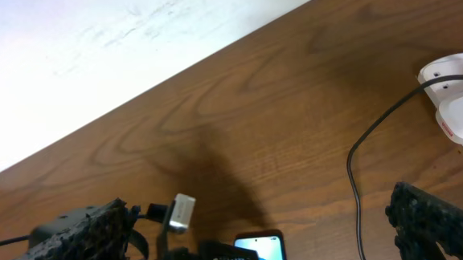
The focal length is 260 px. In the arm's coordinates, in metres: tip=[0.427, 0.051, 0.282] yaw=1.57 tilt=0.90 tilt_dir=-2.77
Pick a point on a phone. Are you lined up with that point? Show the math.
Phone: pixel (264, 241)
Spot straight below the gripper: (341, 223)
Error right in the picture ~ -0.105 m
Error up in the picture ~ -0.024 m
Picture right, in the arm's axes = (cos(yaw), sin(yaw)) = (cos(1.57), sin(1.57)) = (0.001, 1.000)
Picture up, in the arm's axes = (-sin(yaw), cos(yaw)) = (-1.000, 0.001)
Move = error right * picture right + error up * picture up = -0.105 * (0.001, 1.000) + (-0.024) * (-1.000, 0.001) = (0.024, -0.105) m
Target = tip + move = (0.427, 0.051) + (0.024, -0.105) = (0.451, -0.054) m
Length of the move = sqrt(0.024**2 + (-0.105)**2) = 0.108 m
Lined up (within 0.02 m)? 0.108 >= 0.02, so no
